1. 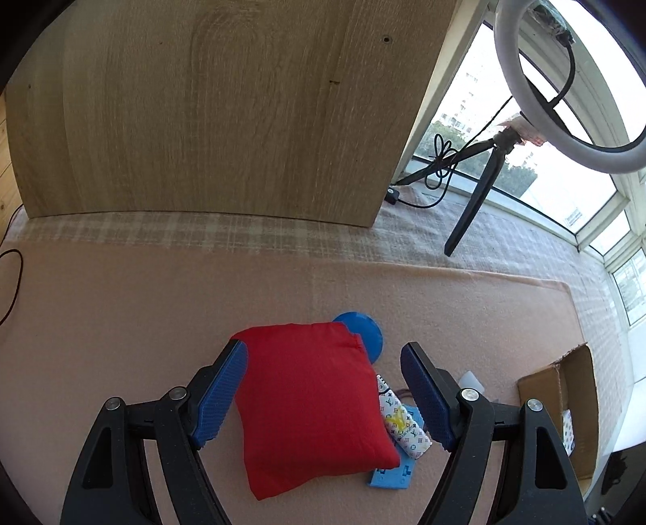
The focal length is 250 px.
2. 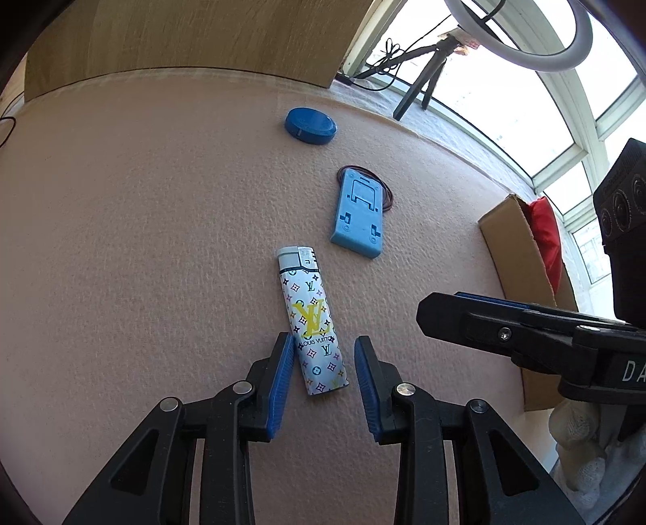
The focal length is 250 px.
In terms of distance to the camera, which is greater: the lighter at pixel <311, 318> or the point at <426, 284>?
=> point at <426, 284>
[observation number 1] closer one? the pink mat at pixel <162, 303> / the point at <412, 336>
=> pink mat at pixel <162, 303>
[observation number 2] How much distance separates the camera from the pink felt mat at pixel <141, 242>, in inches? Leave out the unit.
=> 4.4
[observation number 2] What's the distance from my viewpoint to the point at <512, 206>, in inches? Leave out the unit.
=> 8.7
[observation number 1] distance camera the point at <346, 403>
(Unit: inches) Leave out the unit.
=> 5.7
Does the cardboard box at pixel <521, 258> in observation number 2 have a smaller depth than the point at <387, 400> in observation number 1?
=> No.
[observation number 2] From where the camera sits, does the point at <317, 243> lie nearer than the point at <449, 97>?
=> Yes.
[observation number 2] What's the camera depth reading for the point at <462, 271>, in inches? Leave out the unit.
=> 8.3
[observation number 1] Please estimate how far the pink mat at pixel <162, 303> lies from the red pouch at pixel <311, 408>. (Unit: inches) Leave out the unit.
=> 6.0
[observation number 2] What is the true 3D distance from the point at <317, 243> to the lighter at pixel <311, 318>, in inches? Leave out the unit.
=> 2.1
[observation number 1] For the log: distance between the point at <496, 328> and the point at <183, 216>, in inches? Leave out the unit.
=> 15.4
